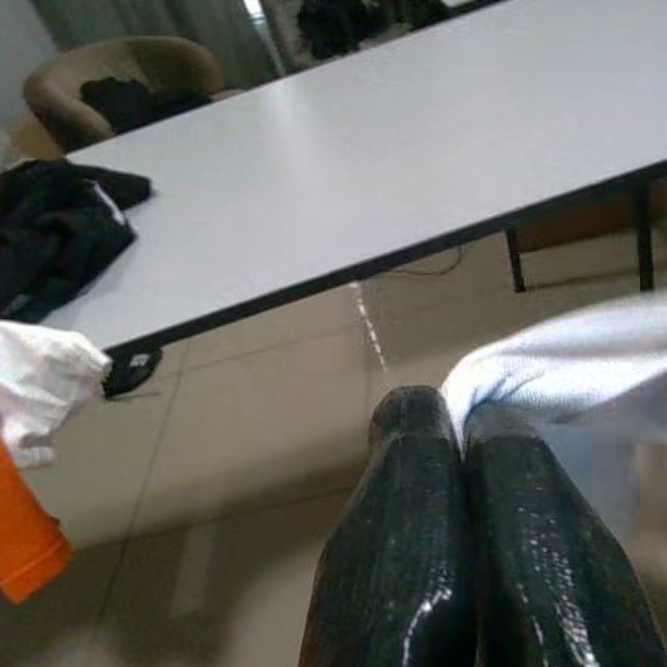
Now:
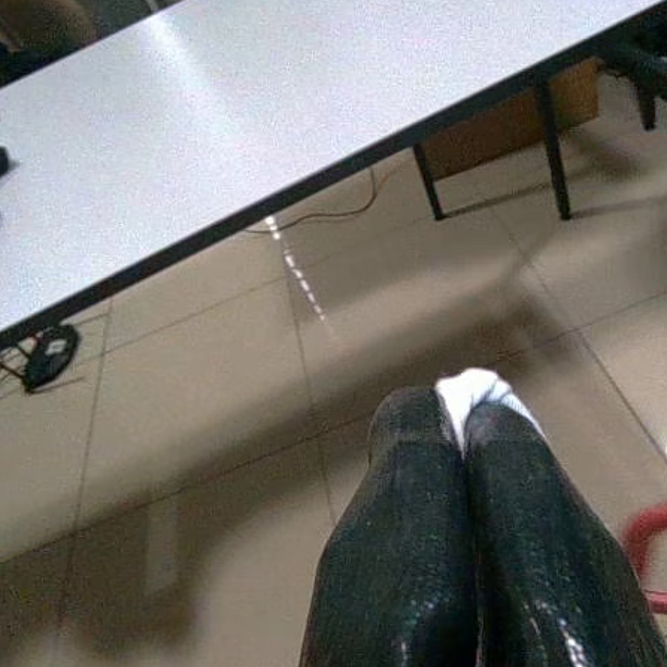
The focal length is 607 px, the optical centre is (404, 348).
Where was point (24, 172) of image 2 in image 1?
[162, 202]
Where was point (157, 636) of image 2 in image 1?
[189, 658]
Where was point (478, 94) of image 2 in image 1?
[598, 183]
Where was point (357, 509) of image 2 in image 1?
on the gripper
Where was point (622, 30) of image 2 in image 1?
out of view
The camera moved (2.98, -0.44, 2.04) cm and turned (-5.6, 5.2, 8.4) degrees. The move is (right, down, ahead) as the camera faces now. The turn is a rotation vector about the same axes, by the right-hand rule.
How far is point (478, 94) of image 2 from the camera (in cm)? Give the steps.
Same point in image 1: (598, 183)
Lens distortion: small
Without the rotation = (598, 183) rotated by (5.6, -5.2, -8.4) degrees = (514, 99)
Shift in x = 514 - 478 = 36 px
Pixels from centre = 514 - 404 = 110 px
Depth = (focal length · move right - pixels from centre · move ahead) / shift = (607 · 2.98 - 110 · 2.04) / 36 = (1808.86 - 224.4) / 36 = 1584.46 / 36 = 44.0 cm
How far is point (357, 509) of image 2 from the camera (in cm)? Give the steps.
Same point in image 1: it moves with the camera, so can't triangulate
Depth ≈ 7.1 cm
